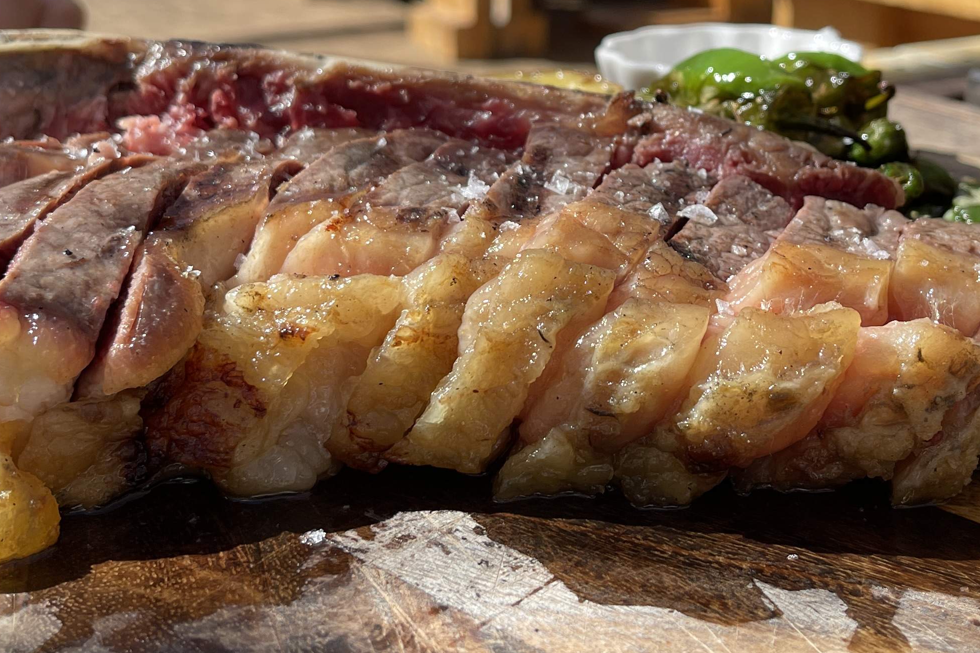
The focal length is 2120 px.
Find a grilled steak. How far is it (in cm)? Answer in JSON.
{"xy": [374, 295], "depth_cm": 34.7}
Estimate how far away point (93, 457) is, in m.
0.342
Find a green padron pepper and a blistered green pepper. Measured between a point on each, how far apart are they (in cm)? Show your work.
Green padron pepper: at (839, 86), depth ≈ 50.1 cm
Blistered green pepper: at (719, 76), depth ≈ 51.2 cm
Offset across the image ≈ 2.8 cm
Depth offset = 51.2 - 50.1 = 1.1 cm
Distance = √(offset across the image² + depth offset²) = √(2.8² + 1.1²) = 3.0 cm
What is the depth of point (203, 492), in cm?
35.1
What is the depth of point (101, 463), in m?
0.343
